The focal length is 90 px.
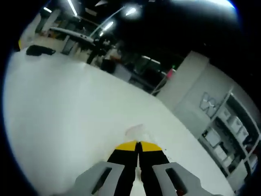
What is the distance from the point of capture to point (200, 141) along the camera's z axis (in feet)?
4.340

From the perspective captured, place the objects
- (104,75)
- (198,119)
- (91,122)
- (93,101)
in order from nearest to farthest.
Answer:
(91,122), (93,101), (104,75), (198,119)

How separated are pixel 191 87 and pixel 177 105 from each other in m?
0.706

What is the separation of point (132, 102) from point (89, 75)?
0.717 feet

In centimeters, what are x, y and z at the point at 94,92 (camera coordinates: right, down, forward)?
(-12.6, -2.8, 24.2)

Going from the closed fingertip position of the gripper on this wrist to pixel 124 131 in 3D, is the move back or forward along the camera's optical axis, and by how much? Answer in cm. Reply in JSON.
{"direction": "forward", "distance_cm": 5.9}

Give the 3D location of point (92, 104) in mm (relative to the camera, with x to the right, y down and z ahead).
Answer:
(-105, 10, 189)

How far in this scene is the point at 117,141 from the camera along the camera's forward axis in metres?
0.151

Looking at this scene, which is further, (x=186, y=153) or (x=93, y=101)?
(x=186, y=153)

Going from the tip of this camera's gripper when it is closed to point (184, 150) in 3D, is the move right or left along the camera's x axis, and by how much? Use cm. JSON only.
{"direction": "right", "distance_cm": 18.5}

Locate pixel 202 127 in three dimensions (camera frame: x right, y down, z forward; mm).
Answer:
(1783, 715, 1702)

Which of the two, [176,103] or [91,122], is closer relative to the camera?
[91,122]

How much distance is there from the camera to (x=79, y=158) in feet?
0.250

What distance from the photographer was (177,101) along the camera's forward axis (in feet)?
7.923

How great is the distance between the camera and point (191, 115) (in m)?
2.038

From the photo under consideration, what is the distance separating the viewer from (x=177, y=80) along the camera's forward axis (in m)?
2.542

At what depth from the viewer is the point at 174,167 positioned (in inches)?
1.94

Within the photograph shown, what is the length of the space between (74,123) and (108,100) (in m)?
0.146

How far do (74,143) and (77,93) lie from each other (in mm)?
132

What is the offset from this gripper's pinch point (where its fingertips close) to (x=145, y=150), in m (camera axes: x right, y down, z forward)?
(-0.001, 0.000, -0.043)

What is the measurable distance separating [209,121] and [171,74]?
6.372 feet

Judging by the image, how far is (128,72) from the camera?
203.0 centimetres

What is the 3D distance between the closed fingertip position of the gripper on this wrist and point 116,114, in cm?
11.7

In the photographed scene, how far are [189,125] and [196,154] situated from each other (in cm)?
211.4

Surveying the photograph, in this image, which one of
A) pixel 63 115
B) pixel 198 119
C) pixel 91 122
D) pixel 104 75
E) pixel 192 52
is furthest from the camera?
pixel 192 52

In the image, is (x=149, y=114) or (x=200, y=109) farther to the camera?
(x=200, y=109)

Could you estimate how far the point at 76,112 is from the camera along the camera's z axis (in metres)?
0.137
